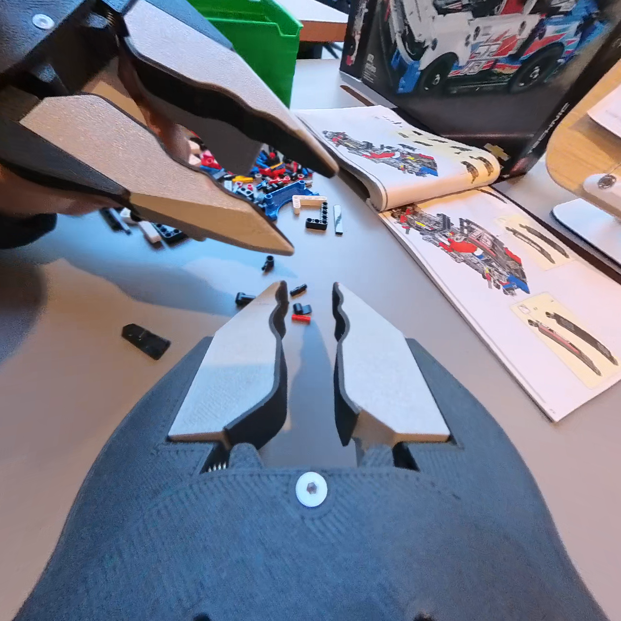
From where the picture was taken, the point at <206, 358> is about 8 cm away.
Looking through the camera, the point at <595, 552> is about 15 cm away.
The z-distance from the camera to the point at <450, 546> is 4 cm.
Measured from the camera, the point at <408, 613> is 4 cm away.
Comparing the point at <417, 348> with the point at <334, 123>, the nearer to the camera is the point at <417, 348>.
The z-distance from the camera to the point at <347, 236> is 28 cm.
